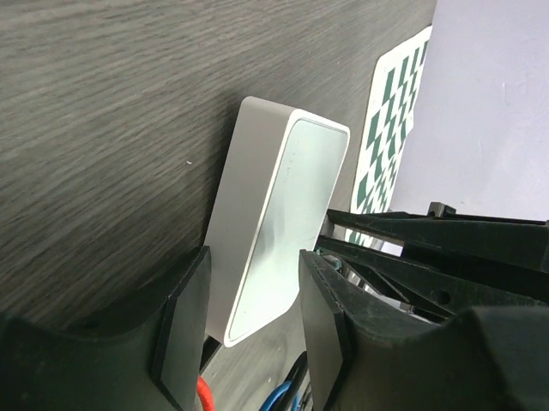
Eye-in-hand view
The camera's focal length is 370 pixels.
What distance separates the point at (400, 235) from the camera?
approx. 21.5 centimeters
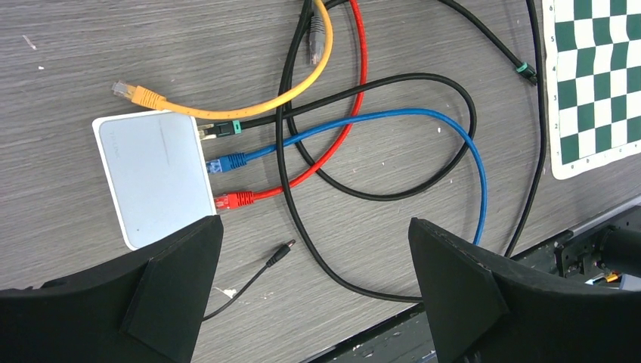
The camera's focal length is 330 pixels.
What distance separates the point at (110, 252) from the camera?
approx. 26.2 centimeters
